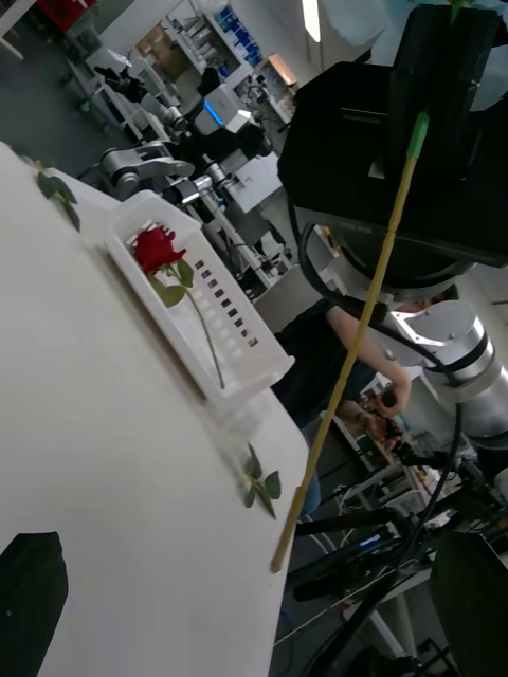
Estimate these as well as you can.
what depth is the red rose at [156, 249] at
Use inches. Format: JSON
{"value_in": 28.2}
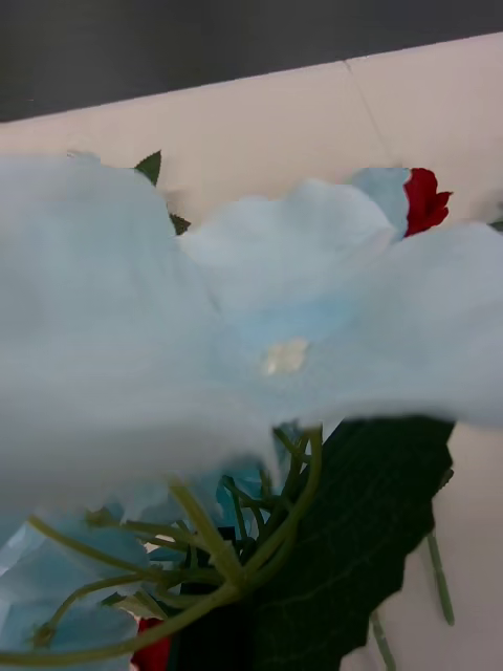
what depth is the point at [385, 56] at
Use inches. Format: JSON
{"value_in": 16.0}
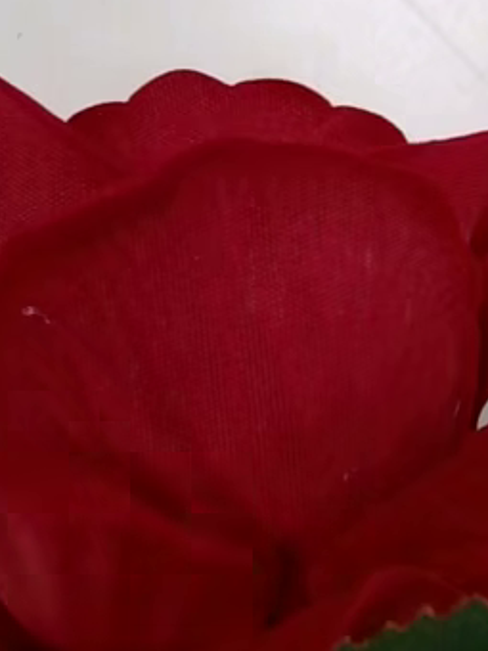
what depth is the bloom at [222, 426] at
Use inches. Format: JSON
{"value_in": 3.0}
